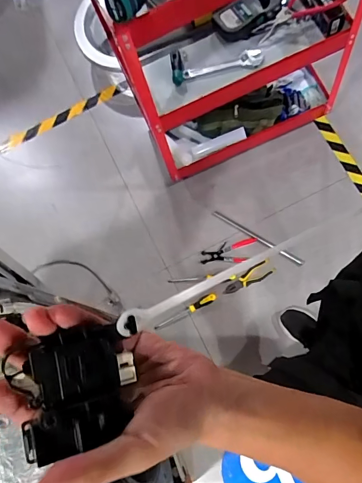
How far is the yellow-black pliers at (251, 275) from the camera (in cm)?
129.7
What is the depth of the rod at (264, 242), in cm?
134.1
